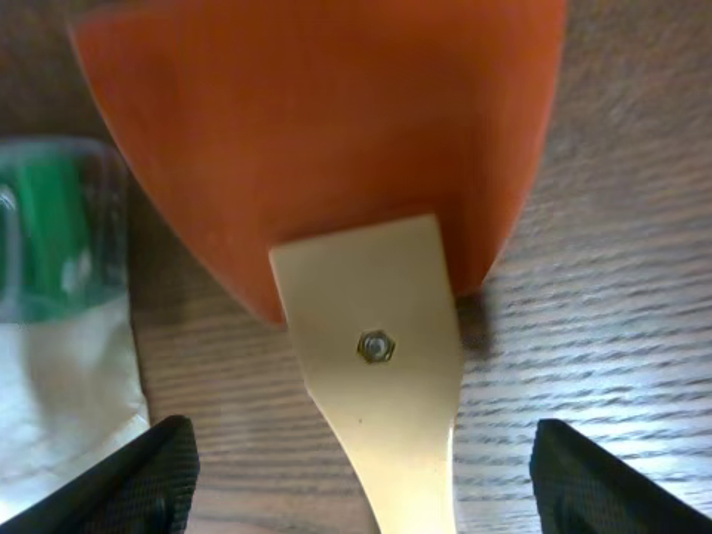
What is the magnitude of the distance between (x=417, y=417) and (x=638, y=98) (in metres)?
0.080

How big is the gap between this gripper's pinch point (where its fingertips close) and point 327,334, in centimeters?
2.2

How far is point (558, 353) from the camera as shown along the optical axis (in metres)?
0.112

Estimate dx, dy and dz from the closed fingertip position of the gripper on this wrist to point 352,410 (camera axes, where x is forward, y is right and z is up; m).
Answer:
(0.008, -0.001, 0.004)

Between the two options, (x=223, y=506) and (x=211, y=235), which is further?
(x=223, y=506)

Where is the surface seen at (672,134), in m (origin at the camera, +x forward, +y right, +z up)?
(0.097, 0.065, 0.027)

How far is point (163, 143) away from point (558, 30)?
0.087m

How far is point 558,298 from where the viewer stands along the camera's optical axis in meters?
0.109

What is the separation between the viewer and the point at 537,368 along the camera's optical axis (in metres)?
0.114

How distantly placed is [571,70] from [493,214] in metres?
0.033

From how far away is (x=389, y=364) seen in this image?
10.0 centimetres

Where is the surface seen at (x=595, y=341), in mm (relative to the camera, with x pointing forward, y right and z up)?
(110, 55, -17)

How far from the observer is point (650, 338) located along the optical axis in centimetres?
10.9

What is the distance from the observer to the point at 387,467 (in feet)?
0.360

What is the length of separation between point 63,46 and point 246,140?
0.152 feet

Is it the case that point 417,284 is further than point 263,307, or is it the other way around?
point 263,307

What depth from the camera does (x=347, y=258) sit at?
0.096 meters

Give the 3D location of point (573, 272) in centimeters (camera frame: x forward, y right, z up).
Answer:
(10.7, 4.9, -0.1)

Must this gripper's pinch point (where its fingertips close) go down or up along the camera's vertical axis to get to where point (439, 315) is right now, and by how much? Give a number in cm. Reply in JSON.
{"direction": "up", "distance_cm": 2.5}

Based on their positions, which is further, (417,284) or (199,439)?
(199,439)

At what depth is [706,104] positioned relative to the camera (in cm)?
9.5

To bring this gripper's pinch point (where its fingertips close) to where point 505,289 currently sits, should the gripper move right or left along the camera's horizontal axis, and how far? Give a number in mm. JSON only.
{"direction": "right", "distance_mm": 34}

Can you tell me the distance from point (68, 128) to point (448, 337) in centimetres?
9.8

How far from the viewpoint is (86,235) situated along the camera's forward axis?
0.341 ft

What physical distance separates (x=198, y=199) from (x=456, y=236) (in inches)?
2.36
